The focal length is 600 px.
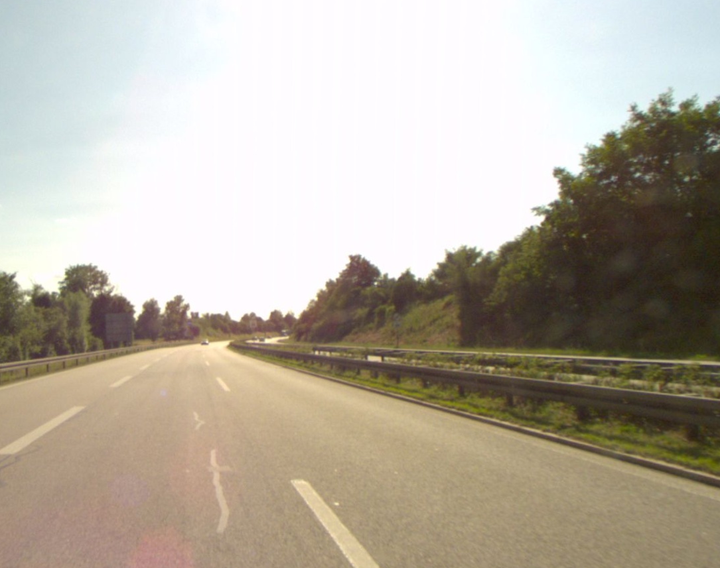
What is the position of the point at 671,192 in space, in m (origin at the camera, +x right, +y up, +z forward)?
(15.65, 4.59, 39.76)

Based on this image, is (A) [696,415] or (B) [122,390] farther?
(B) [122,390]

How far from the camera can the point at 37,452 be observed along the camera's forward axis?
791 cm

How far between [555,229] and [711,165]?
8616mm

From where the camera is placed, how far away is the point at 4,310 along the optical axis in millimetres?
67669

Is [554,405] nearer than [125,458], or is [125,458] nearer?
[125,458]

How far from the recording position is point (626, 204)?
41.5 m

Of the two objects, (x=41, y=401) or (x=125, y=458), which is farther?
(x=41, y=401)

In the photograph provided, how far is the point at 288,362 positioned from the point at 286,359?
2.28 m

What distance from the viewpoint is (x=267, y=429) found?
34.4 feet

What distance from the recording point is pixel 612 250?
145 ft

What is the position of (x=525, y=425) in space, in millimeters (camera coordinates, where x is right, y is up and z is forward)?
(2420, -2308, 10604)

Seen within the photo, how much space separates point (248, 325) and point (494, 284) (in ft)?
76.5

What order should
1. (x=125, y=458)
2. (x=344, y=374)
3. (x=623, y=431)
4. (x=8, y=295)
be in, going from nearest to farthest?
(x=125, y=458)
(x=623, y=431)
(x=344, y=374)
(x=8, y=295)

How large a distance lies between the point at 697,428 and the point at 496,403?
5.39 metres

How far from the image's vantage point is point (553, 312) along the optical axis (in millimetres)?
50224

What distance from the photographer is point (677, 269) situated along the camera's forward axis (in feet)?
132

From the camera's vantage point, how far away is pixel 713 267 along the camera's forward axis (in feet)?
122

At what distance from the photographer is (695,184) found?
39803 millimetres

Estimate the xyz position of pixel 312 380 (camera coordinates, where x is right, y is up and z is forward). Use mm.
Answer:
(-1873, -3514, 22028)

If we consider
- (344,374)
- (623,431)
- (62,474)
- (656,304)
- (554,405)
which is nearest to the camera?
(62,474)

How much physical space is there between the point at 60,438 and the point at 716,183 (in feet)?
132

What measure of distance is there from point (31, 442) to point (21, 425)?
2.21 meters
